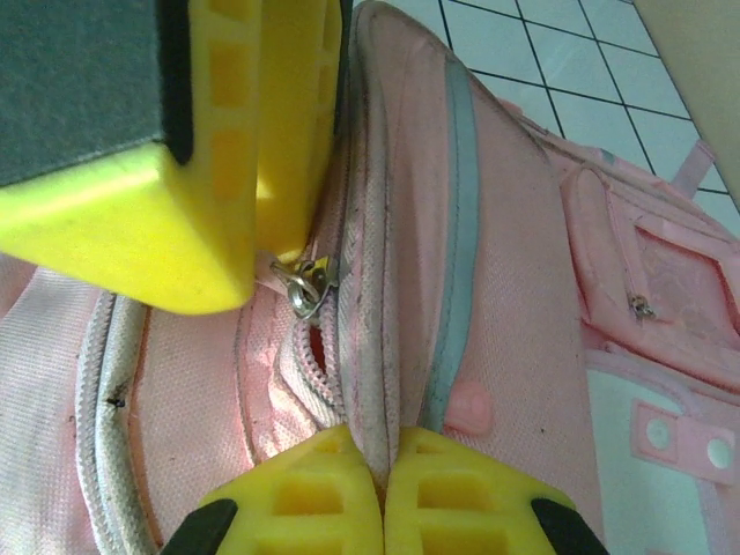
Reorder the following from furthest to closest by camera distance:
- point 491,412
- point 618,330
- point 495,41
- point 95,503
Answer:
point 495,41 > point 618,330 > point 491,412 > point 95,503

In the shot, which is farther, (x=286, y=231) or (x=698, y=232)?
(x=698, y=232)

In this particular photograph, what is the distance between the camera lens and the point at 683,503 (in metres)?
0.190

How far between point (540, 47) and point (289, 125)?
47.7 centimetres

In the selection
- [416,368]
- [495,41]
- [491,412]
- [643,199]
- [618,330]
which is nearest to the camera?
[416,368]

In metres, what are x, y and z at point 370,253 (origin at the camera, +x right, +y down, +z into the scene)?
(0.000, -0.006, 0.090)

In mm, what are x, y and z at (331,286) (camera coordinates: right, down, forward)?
(-8, 1, 93)

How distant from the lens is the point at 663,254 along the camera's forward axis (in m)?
0.275

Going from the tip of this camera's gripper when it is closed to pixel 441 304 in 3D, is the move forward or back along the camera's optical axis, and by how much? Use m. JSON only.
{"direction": "forward", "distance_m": 0.033}

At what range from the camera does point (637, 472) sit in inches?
7.44

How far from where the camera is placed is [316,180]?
0.106 metres

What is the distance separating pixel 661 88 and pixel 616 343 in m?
0.444

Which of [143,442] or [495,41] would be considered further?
[495,41]

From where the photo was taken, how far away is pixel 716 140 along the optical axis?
50.6cm

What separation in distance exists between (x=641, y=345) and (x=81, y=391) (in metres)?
0.233

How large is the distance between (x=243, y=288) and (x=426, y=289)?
59mm

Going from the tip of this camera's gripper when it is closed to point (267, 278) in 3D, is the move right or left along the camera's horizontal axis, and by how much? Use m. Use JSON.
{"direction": "left", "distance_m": 0.025}

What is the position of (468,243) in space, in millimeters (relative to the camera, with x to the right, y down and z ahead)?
(30, -12, 139)

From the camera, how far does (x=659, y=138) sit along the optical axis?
47.1cm

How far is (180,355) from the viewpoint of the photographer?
105 millimetres

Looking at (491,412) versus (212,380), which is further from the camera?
(491,412)

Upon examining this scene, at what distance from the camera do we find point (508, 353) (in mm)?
148

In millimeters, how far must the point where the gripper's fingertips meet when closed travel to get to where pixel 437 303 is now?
46

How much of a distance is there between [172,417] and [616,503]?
0.567 feet

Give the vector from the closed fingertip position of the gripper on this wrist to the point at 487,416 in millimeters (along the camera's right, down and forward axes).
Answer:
(33, 5, 42)

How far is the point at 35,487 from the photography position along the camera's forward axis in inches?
3.97
